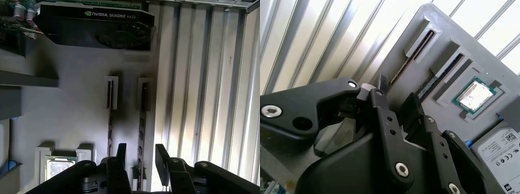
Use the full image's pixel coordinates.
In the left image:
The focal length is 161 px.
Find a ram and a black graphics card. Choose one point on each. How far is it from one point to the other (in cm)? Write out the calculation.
Ram: pixel (142, 121), depth: about 18.3 cm
Black graphics card: pixel (97, 28), depth: about 12.6 cm
Gap in the image plane: about 9.0 cm
Depth gap = 18.3 - 12.6 = 5.7 cm
Distance = sqrt(gap in the image plane^2 + depth gap^2) = sqrt(9.0^2 + 5.7^2) = 10.7 cm
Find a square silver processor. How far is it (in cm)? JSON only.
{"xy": [61, 166], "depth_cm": 18.3}
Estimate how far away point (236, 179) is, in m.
0.088
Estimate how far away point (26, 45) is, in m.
0.184
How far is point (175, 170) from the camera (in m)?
0.098
